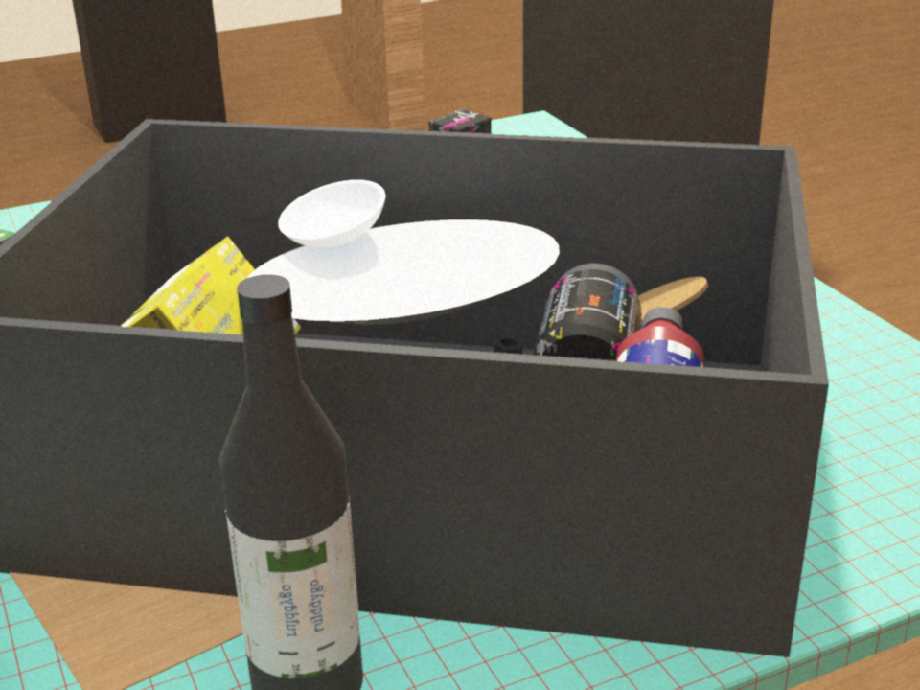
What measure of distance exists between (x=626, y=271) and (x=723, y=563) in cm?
40.1

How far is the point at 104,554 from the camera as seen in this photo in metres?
0.932

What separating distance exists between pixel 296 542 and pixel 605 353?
30.6cm

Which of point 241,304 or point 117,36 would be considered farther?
point 117,36

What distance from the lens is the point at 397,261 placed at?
42.84 inches

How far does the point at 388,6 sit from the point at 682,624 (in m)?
3.496

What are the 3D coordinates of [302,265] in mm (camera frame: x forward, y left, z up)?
(1072, 134, 67)

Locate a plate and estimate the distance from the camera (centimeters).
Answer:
[411, 270], 105.8 centimeters

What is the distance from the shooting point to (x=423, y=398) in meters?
0.812

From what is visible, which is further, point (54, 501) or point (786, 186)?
point (786, 186)

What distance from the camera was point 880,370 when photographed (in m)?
1.191

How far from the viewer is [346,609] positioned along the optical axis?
31.49 inches

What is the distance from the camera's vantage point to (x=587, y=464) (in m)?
0.815

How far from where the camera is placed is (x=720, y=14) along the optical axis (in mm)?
2446

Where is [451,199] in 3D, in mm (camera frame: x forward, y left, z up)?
(1169, 8, 135)

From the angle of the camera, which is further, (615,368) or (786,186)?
(786,186)

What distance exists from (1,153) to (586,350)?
372.2 centimetres

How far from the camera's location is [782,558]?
2.704 feet
